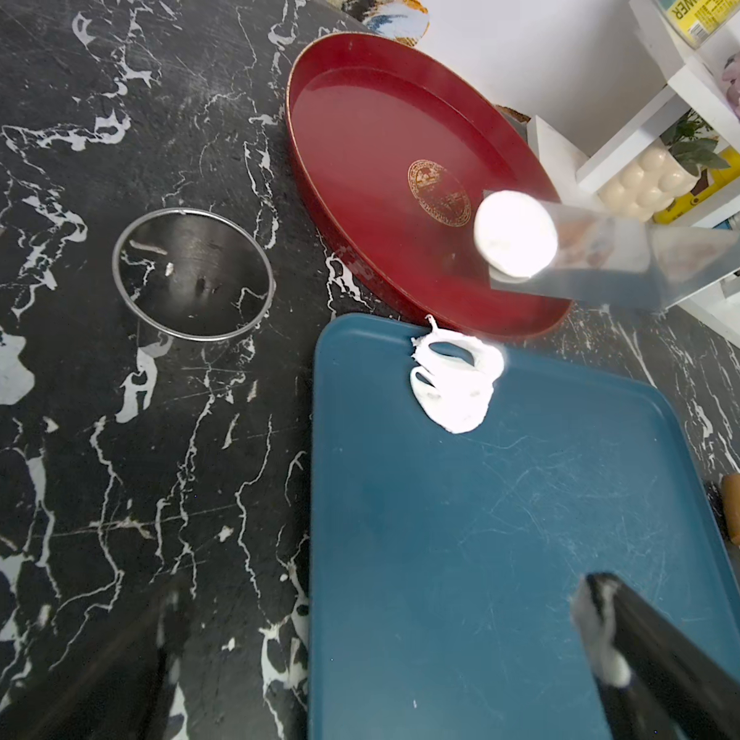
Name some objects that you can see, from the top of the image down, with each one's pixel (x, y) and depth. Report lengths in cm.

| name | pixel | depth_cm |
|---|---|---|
| red round tray | [394, 155] | 37.1 |
| white bubble vase | [649, 184] | 49.8 |
| white cream | [513, 232] | 27.6 |
| white cream | [456, 393] | 28.7 |

